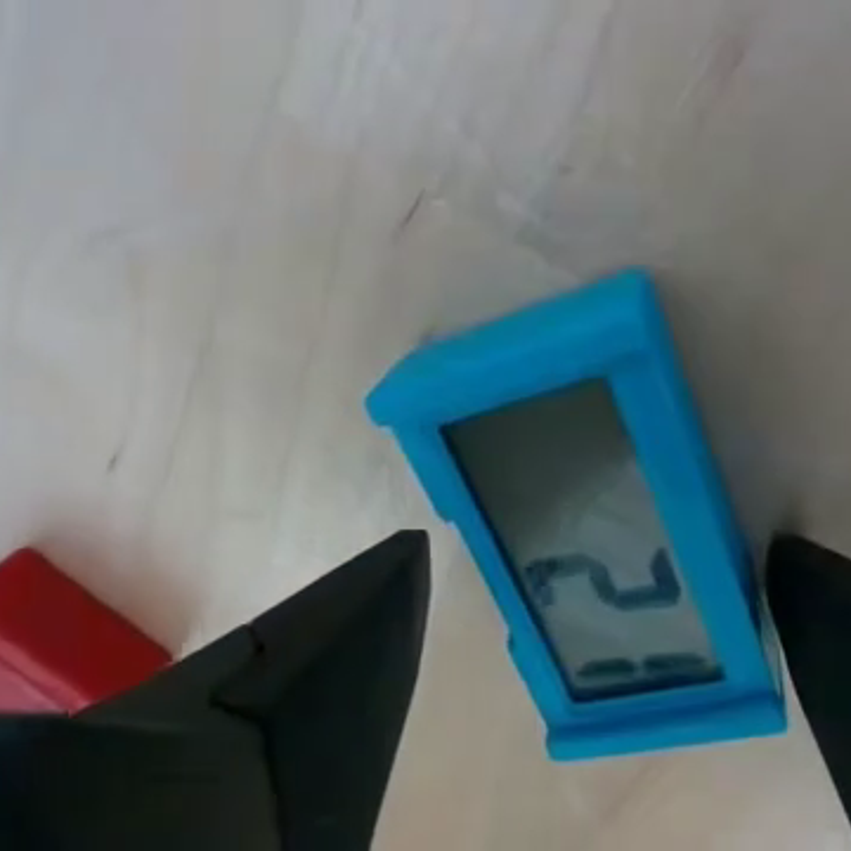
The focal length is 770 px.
The TCP reaches the teal-blue little clock near <580, 556> after a tool-frame translation of 0.1 inches left, 0.3 inches up and 0.5 inches back.
